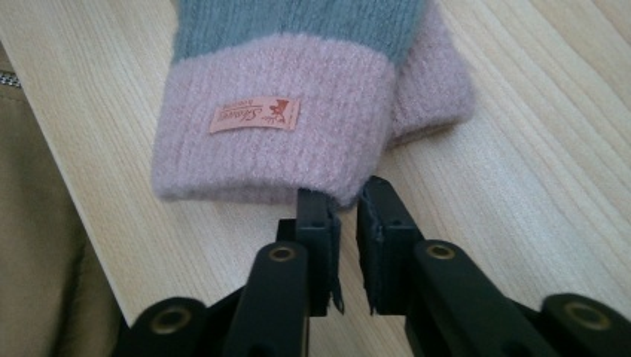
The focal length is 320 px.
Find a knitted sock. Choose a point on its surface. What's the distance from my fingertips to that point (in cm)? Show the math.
Where the fingertips would meet: pixel (340, 197), depth ≈ 11.2 cm
Knitted sock: pixel (286, 51), depth ≈ 11.1 cm
Ahead = object depth - fingertip depth = 11.1 - 11.2 = -0.1 cm
Right of the fingertips ≈ -1.9 cm
Down from the fingertips ≈ -5.0 cm
Total distance = √(ahead² + right² + down²) = √((-0.1)² + (-1.9)² + (-5.0)²) = 5.3 cm
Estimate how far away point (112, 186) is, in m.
0.143
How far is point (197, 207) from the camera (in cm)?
13.8
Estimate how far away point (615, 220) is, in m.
0.122
